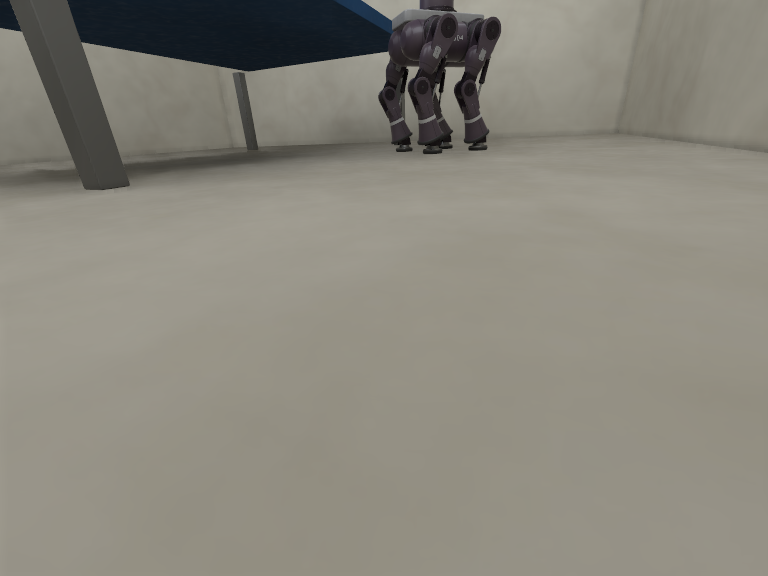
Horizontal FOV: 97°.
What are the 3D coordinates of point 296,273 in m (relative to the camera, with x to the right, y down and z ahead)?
(-0.077, -0.013, 0.303)

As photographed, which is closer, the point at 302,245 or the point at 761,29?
the point at 302,245

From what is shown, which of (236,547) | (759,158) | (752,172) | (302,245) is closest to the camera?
(236,547)

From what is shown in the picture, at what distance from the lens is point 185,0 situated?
1575 mm

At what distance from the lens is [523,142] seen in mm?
2344

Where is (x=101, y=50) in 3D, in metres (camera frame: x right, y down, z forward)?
(-2.758, -2.319, 3.340)

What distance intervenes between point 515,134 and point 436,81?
2315 mm

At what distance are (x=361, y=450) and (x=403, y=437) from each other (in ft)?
0.057

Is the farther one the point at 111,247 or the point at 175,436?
the point at 111,247

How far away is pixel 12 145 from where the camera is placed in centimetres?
286.0

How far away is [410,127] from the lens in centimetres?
386.2

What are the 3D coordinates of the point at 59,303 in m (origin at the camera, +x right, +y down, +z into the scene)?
(-0.253, 0.012, 0.267)

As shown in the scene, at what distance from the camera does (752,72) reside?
116.8cm

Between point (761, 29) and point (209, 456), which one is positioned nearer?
point (209, 456)

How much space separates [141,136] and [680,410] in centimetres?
489.2

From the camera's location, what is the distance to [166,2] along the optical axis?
5.205 ft

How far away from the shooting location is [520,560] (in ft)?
0.313

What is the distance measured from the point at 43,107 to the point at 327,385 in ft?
14.499

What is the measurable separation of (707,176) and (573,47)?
3221mm

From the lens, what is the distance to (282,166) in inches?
54.89

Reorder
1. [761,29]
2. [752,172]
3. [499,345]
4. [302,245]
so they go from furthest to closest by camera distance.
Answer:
[761,29] → [752,172] → [302,245] → [499,345]

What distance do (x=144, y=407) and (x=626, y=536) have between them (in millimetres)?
191

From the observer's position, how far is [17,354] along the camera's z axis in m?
0.203
